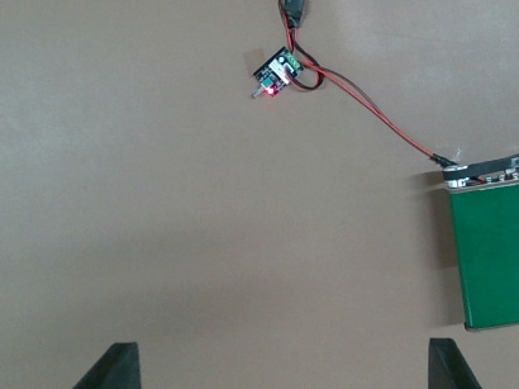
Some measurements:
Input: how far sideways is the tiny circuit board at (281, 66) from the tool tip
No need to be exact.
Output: Maybe 3 centimeters left.
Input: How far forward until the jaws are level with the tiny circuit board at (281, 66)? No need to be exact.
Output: Still 41 centimeters.
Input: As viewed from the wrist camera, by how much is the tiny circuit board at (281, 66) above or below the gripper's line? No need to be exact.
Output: Go 14 centimeters up.
